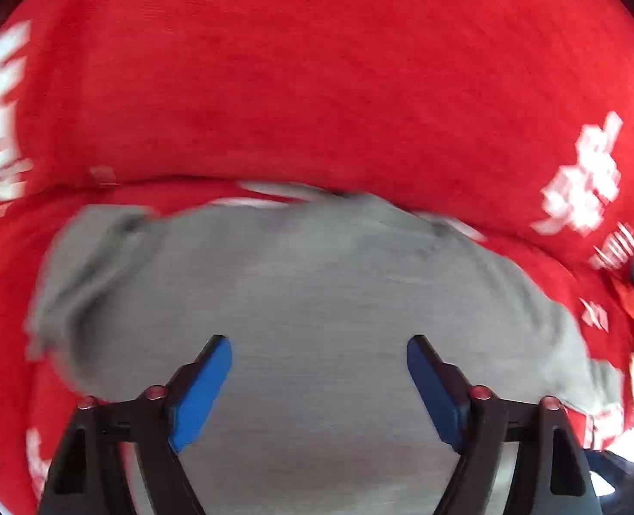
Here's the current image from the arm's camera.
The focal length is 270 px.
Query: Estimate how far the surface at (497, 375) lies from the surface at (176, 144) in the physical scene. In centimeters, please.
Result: 34.2 cm
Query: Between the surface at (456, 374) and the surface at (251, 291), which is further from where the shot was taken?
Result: the surface at (251, 291)
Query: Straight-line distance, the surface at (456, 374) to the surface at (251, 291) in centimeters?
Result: 13.5 cm
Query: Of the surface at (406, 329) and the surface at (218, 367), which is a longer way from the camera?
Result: the surface at (406, 329)
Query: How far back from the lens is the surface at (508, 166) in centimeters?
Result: 19.7 cm
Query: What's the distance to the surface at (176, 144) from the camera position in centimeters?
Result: 20.1 cm
